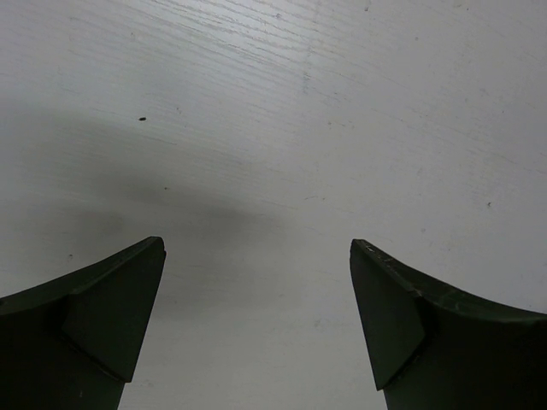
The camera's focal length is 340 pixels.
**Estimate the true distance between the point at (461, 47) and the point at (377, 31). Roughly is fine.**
70 mm

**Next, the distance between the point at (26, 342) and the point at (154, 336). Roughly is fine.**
196 mm

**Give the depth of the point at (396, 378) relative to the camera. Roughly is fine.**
95 mm

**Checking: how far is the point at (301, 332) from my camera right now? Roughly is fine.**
287 mm

